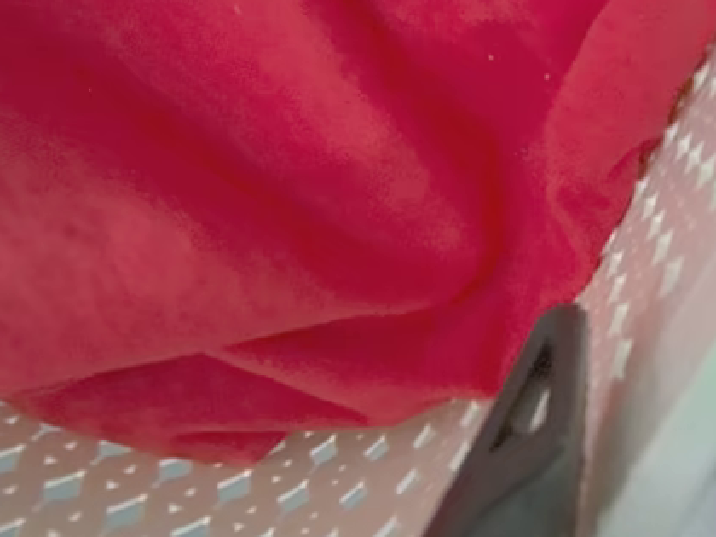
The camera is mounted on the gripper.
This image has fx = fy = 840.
Q: From where this photo was taken, how far away is point (387, 396)? Answer in centimetres. Tell me briefly.
A: Approximately 17.6 centimetres.
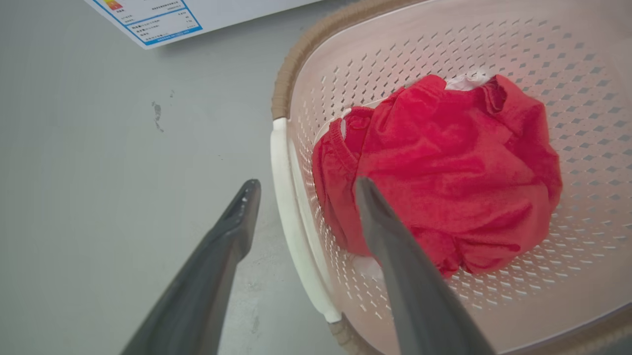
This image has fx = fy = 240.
Q: From where this photo was taken, how far away is point (194, 171)? Answer in centimetres. Tell me briefly.
A: Approximately 35.9 centimetres.
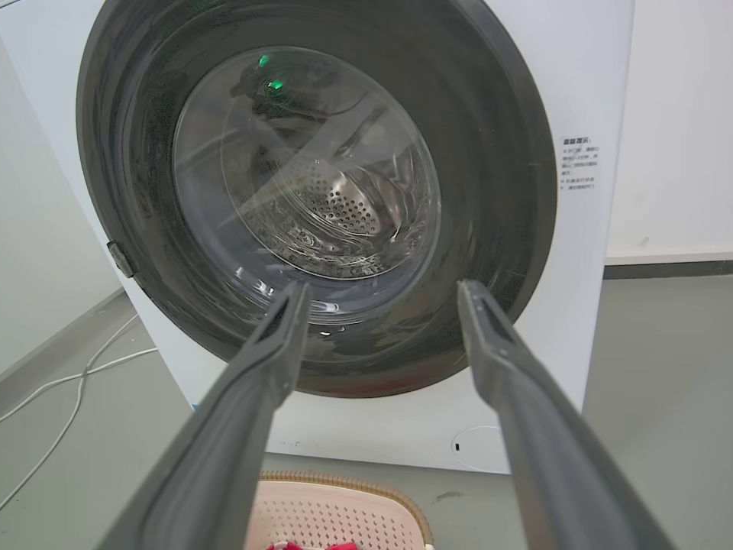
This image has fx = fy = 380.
Q: From where this photo was taken, how far away is point (641, 197)? Answer in centimetres. Tell me briefly.
A: Approximately 88.7 centimetres.
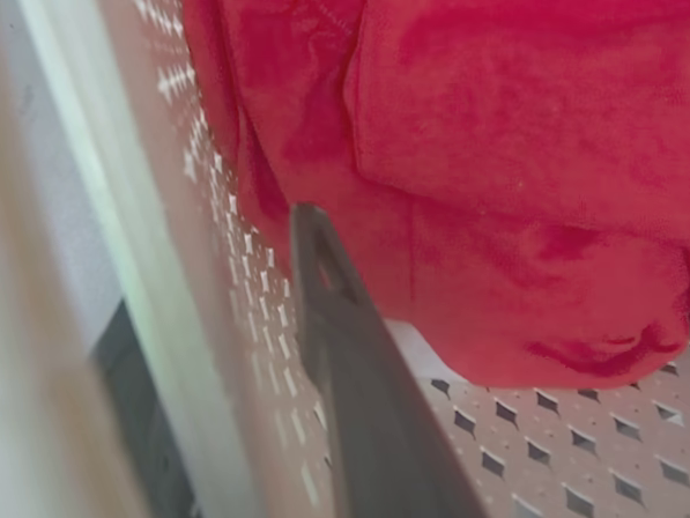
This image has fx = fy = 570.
Q: From where this photo was taken, how far away is point (622, 415)? Answer in centimetres. Tell me briefly.
A: Approximately 18.2 centimetres.
